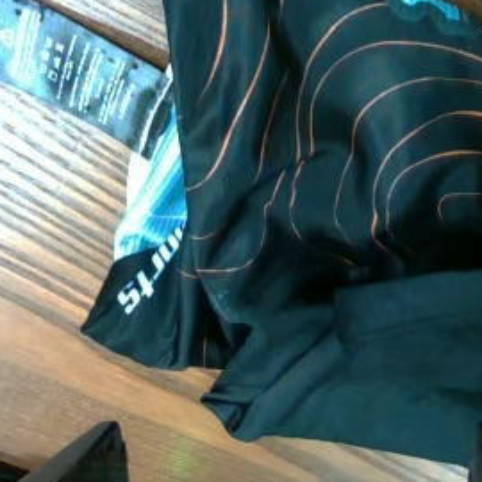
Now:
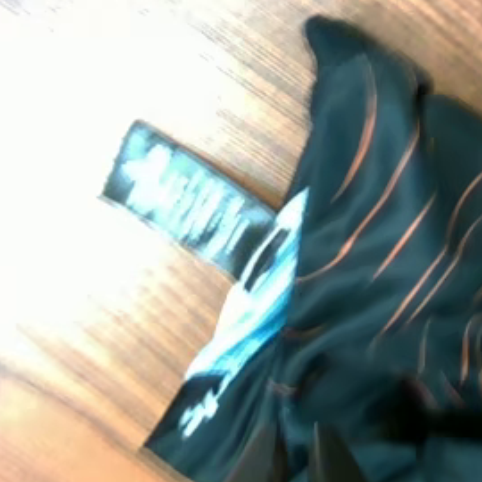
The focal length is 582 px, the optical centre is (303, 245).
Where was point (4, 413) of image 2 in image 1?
out of view
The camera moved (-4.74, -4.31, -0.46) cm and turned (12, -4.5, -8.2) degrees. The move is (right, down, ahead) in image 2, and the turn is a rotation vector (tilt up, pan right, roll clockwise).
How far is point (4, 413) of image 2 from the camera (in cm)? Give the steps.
Same point in image 1: out of view, so can't triangulate
Estimated depth ≈ 24.2 cm
